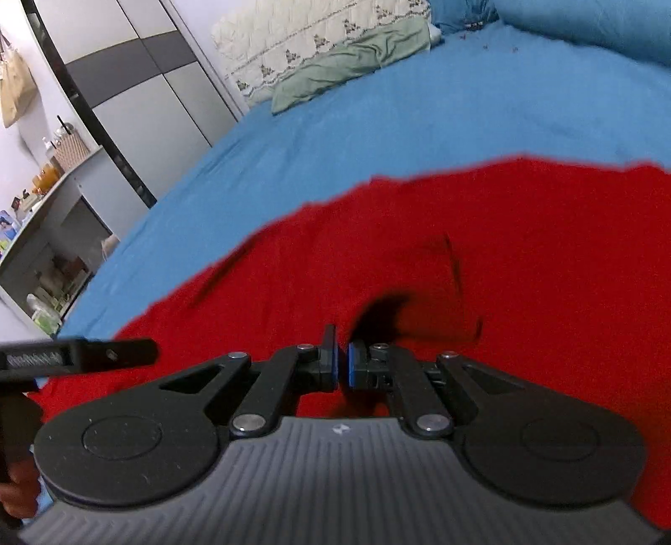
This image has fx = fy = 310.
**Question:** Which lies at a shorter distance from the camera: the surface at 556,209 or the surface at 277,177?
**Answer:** surface at 556,209

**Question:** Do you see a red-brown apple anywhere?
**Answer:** No.

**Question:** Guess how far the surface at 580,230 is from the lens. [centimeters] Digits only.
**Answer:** 14.3

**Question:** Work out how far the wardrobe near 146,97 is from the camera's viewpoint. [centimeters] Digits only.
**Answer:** 111.4

